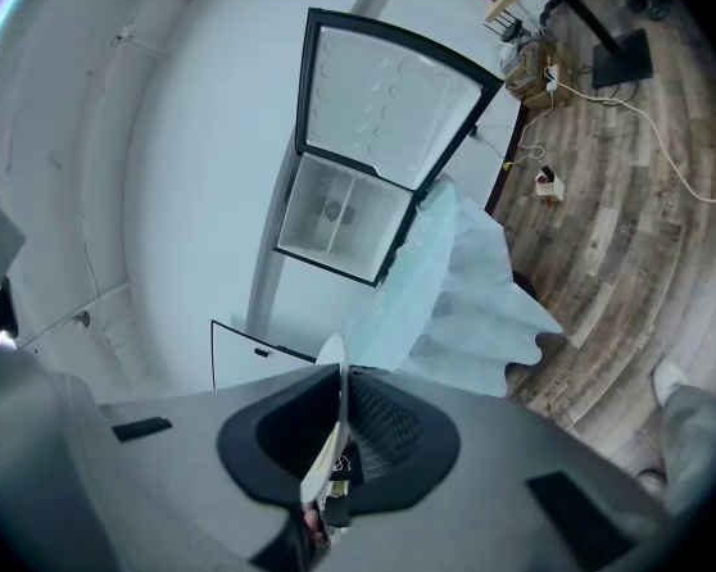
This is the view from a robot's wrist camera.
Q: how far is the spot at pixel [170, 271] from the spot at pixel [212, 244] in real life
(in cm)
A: ~62.2 cm
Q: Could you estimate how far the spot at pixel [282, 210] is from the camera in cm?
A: ~62.8 cm
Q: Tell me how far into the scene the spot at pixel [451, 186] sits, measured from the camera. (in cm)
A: ~45.2 cm
